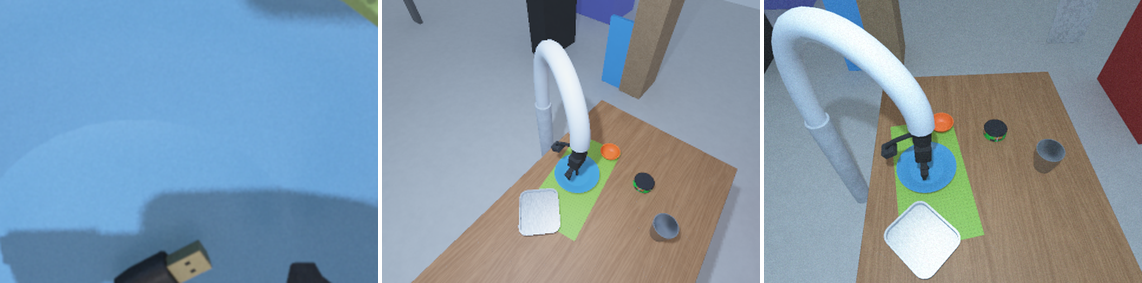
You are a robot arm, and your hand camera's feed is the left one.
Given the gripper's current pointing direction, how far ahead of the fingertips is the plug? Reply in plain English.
0.5 centimetres or so.

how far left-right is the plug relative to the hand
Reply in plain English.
0.7 centimetres to the right, approximately.

